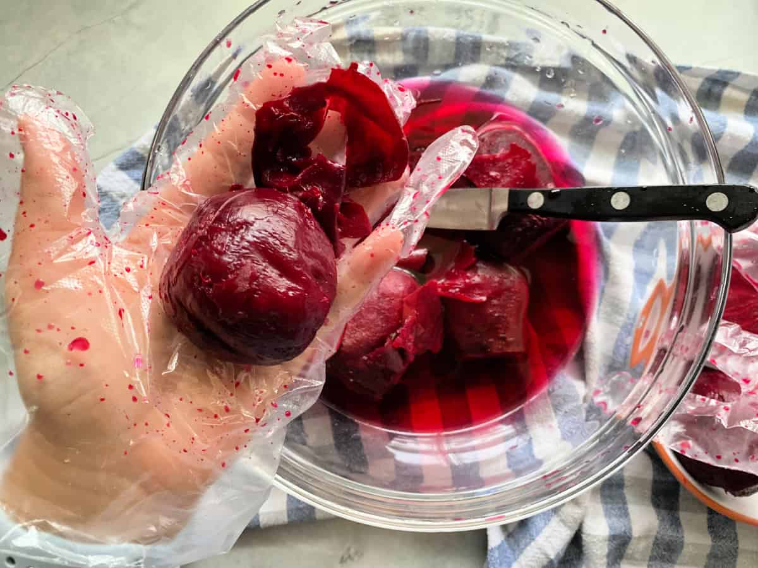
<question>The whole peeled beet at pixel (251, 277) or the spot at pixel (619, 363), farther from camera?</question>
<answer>In terms of distance to the camera, between the whole peeled beet at pixel (251, 277) and the spot at pixel (619, 363) the larger belongs to the spot at pixel (619, 363).</answer>
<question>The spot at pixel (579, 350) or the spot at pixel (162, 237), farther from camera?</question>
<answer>In terms of distance to the camera, between the spot at pixel (579, 350) and the spot at pixel (162, 237) the larger belongs to the spot at pixel (579, 350).</answer>
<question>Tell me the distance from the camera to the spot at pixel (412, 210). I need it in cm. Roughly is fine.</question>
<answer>Looking through the camera, the spot at pixel (412, 210) is about 42 centimetres away.</answer>
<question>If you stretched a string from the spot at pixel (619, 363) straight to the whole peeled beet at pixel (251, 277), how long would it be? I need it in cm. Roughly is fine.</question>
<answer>The estimated distance from the whole peeled beet at pixel (251, 277) to the spot at pixel (619, 363) is 24 centimetres.</answer>
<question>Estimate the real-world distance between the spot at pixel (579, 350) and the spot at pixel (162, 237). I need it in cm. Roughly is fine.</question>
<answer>The actual distance between the spot at pixel (579, 350) and the spot at pixel (162, 237) is close to 24 centimetres.</answer>
